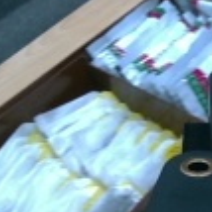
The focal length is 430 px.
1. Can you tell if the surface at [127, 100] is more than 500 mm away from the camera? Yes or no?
No.
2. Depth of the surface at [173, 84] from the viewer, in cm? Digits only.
28.5
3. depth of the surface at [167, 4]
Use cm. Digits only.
36.1
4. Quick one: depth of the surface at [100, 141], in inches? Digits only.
12.1
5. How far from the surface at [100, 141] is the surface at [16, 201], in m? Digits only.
0.064
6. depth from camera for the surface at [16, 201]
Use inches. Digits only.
11.5
